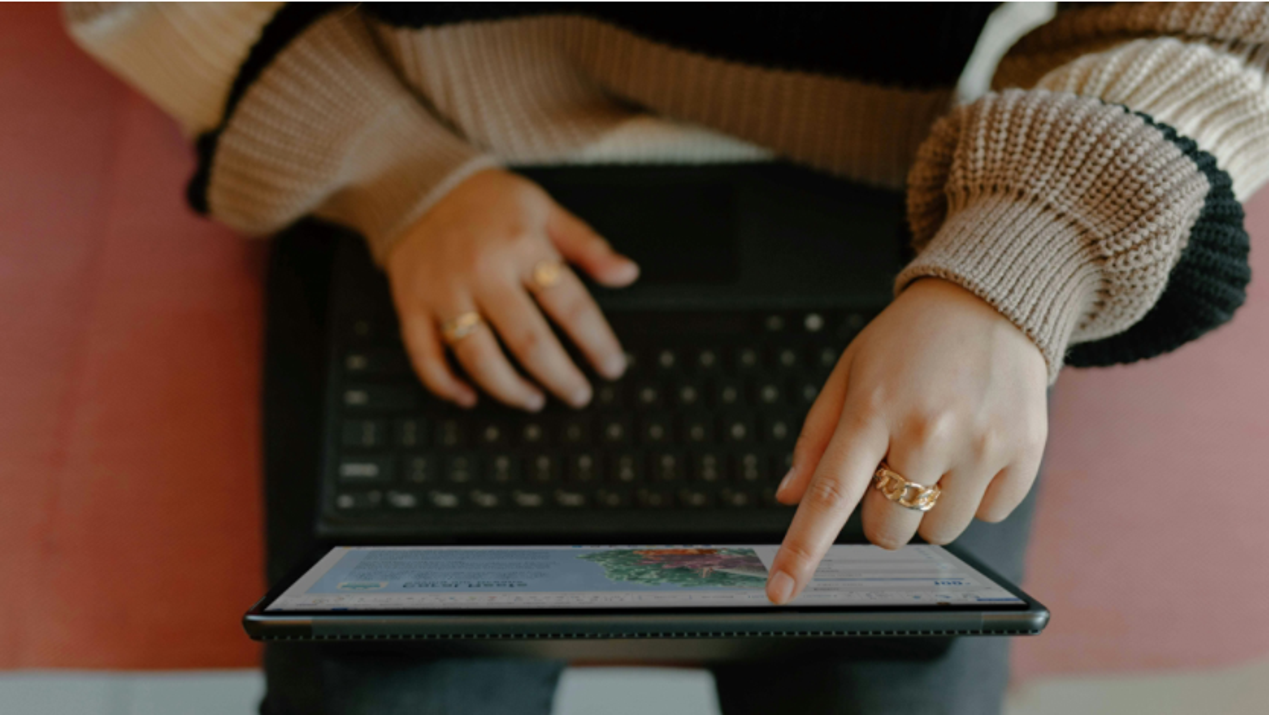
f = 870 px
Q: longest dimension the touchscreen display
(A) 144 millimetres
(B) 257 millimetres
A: B
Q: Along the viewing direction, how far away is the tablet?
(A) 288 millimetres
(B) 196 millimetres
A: A
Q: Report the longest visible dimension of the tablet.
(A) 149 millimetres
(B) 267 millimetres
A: B
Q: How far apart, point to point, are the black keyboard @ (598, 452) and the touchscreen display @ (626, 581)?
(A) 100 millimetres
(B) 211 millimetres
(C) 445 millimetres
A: A
